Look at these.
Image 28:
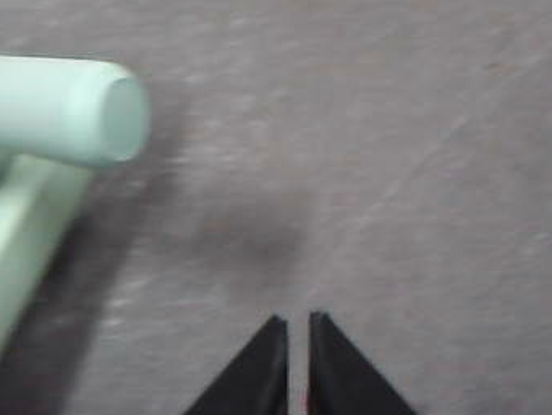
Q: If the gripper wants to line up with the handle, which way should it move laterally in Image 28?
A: Left
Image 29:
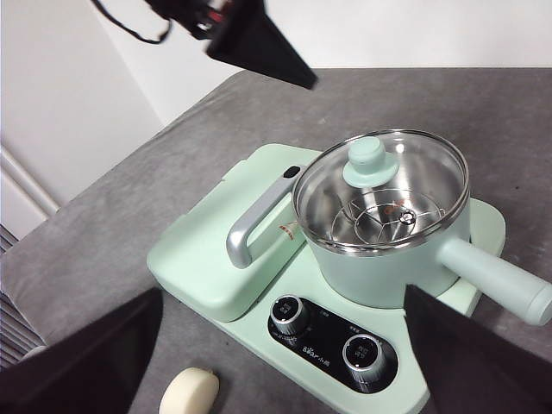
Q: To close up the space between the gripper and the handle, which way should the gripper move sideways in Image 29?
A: Right
